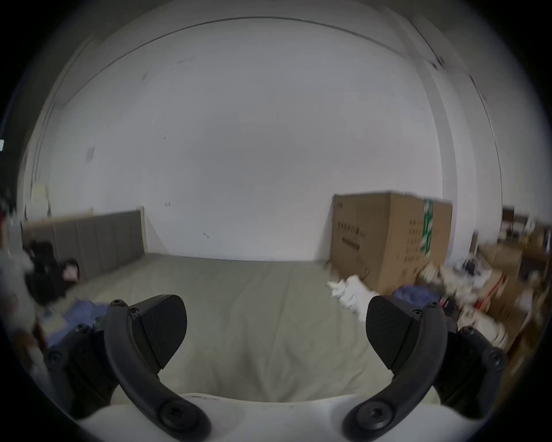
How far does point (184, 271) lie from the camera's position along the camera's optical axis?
2.873 ft

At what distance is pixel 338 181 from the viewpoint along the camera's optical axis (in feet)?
3.656

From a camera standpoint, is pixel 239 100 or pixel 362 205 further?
pixel 239 100

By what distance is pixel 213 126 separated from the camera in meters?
1.044

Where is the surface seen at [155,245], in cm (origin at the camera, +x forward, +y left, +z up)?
(114.2, 102.4, -19.8)

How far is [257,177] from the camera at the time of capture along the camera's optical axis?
3.624ft

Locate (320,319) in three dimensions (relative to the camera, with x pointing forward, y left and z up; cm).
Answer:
(50.8, -16.2, -35.3)

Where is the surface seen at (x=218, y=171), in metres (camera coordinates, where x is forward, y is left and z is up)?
(1.092, 0.409, 0.360)

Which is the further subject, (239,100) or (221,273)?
(239,100)

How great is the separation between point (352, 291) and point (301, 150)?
940mm

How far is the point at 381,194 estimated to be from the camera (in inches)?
23.61

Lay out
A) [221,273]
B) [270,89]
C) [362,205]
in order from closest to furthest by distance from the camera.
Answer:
[362,205] < [221,273] < [270,89]

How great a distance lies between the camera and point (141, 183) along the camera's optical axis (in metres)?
1.073

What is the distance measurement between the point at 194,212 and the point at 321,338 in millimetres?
1120

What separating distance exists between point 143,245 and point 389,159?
2151mm

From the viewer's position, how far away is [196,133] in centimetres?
104.7

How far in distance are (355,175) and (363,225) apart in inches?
21.05

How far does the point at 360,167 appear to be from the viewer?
1098 mm

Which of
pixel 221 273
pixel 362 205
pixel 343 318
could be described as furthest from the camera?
pixel 221 273

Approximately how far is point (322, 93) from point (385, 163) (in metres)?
0.767

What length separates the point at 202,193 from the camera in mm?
1109

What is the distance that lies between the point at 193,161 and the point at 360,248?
4.095 ft

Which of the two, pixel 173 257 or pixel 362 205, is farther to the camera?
pixel 173 257
